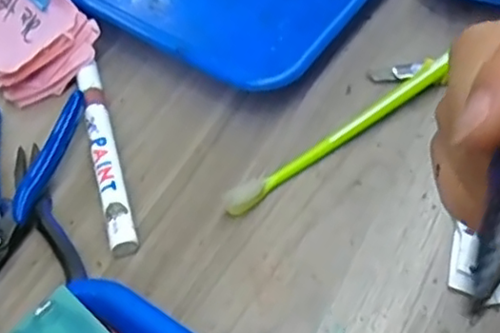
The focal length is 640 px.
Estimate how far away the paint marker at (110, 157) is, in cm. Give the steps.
Opposite edges: (83, 66), (126, 255)
Real size across the view ≈ 11.6 cm
Size in pixels = √((126 − 83)² + (255 − 66)²) = 194 px
Depth = focal length × real size ÷ size in pixels = 640 × 11.6 ÷ 194 = 38.3 cm
